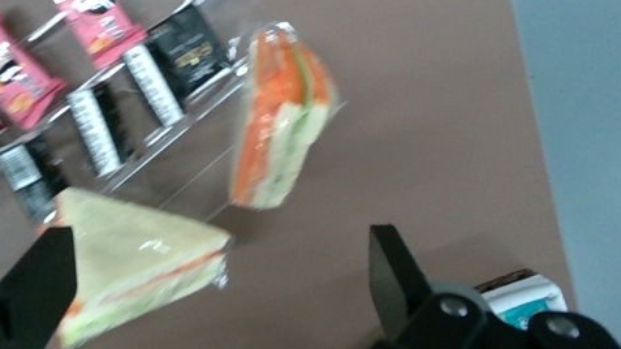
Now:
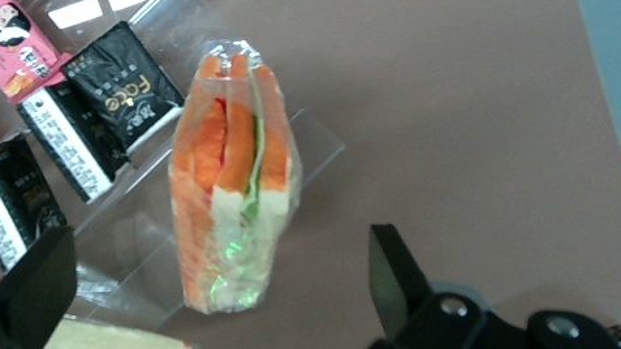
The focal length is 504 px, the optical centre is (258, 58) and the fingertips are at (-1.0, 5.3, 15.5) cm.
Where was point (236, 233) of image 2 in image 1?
[285, 140]
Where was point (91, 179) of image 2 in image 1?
[168, 112]
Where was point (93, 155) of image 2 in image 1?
[170, 95]
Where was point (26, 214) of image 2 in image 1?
[115, 135]
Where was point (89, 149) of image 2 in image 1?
[168, 90]
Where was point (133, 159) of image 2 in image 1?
[193, 102]
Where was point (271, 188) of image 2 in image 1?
[318, 106]
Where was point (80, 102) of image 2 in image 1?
[158, 58]
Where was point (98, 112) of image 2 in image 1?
[169, 67]
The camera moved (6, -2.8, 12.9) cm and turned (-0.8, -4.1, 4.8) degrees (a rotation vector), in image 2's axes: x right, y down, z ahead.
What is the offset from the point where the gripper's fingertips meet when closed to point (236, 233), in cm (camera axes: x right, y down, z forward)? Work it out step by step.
Same point in image 1: (285, 140)
Lens distortion: small
Without the rotation = (285, 140) rotated by (0.8, 4.1, -4.8) degrees = (328, 129)
Disparity in y = 129 - 233 = -104 px
Pixels from centre = 129 - 58 = 71 px
Depth = (focal length * move down - pixels from centre * move ahead) / disparity = (504 * (-2.8) - 71 * 12.9) / (-104) = (-1411.2 - 915.9) / (-104) = -2327.1 / (-104) = 22.4 cm
Right of the camera = (x - centre x) * depth / focal length = (236 - 258) * 22.4 / 504 = -1.0 cm
Down from the camera = (y - centre y) * depth / focal length = (233 - 58) * 22.4 / 504 = 7.8 cm
From the fingertips = (right, down, depth) - fingertips = (-1.0, 7.8, 22.4) - (-1.0, 5.3, 15.5) = (0.0, 2.5, 6.9) cm
Would closing now pinch that exact spot? no
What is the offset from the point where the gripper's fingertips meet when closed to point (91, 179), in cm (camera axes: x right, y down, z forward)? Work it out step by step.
Same point in image 1: (168, 112)
Lens distortion: small
Without the rotation = (168, 112) rotated by (0.8, 4.1, -4.8) degrees = (209, 110)
Disparity in x = 209 - 91 = 118 px
Pixels from centre = 209 - 258 = -49 px
Depth = (focal length * move right - pixels from centre * move ahead) / disparity = (504 * 6 - (-49) * 12.9) / 118 = (3024 - (-632.1)) / 118 = 3656.1 / 118 = 31.0 cm
Right of the camera = (x - centre x) * depth / focal length = (91 - 258) * 31.0 / 504 = -10.3 cm
Down from the camera = (y - centre y) * depth / focal length = (179 - 58) * 31.0 / 504 = 7.4 cm
From the fingertips = (right, down, depth) - fingertips = (-10.3, 7.4, 31.0) - (-1.0, 5.3, 15.5) = (-9.3, 2.1, 15.5) cm
Would closing now pinch that exact spot? no
